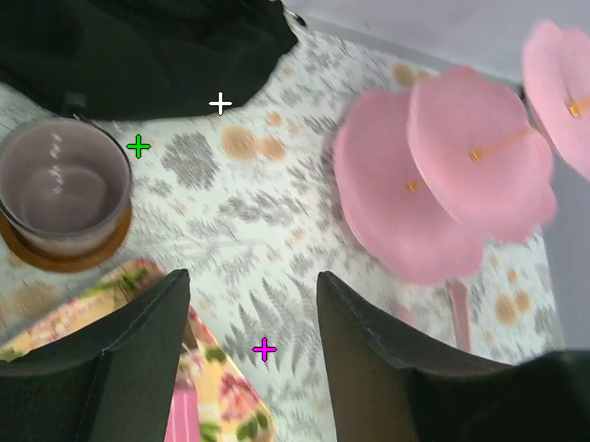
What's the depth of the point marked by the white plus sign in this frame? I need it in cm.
Looks like 42.4 centimeters.
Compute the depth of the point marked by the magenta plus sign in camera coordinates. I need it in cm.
The depth is 40.4 centimeters.
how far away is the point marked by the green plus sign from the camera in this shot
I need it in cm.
About 39.1 centimeters.
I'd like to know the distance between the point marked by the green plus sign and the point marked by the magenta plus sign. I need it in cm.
I'd say 23.8 centimeters.
